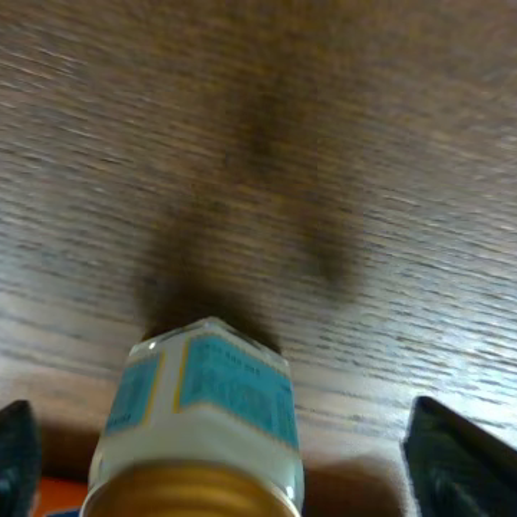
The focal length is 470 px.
[request] In 3D, how far are the fingertips from the container at pixel (198, 444)?
[reply] Roughly 1.8 cm
